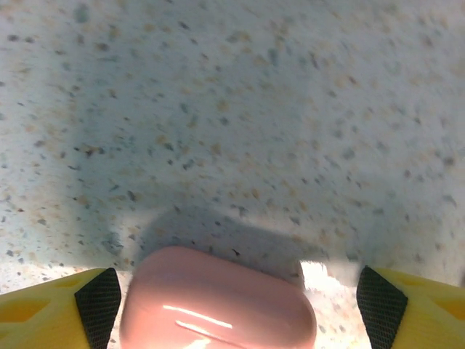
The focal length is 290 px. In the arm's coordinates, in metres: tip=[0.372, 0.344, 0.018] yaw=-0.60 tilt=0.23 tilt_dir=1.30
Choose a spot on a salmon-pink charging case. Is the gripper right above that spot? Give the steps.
Salmon-pink charging case: pixel (192, 299)
Where the gripper would land: (237, 283)
Gap right in the picture ≈ -0.013 m
Gap up in the picture ≈ 0.002 m
Picture right, in the arm's axes = (cos(yaw), sin(yaw)) = (cos(-0.60), sin(-0.60)) = (0.825, -0.565)
Picture up, in the arm's axes = (-sin(yaw), cos(yaw)) = (0.565, 0.825)
Move = gap right × picture right + gap up × picture up = -0.013 × (0.825, -0.565) + 0.002 × (0.565, 0.825) = (-0.010, 0.009) m
New position = tip + move = (0.372, 0.344) + (-0.010, 0.009) = (0.362, 0.353) m
Distance to move = √((-0.010)² + 0.009²) = 0.013 m
Lined up (within 0.02 m)? 0.013 < 0.02, so yes
